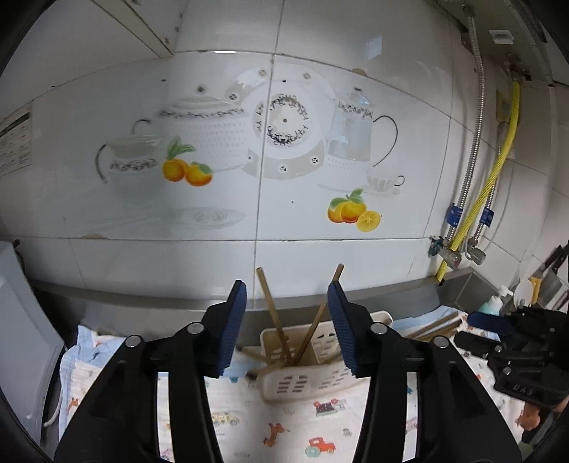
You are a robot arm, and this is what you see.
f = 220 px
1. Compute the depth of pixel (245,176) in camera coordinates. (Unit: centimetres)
It's 26.5 centimetres away.
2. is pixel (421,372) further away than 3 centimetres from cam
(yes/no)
yes
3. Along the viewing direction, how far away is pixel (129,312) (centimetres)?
I'd estimate 28.0 centimetres.
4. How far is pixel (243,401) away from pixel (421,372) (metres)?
Roughly 0.327 metres in a straight line.
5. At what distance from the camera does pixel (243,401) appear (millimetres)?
Estimated at 269 millimetres.
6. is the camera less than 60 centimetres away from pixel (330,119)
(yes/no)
yes
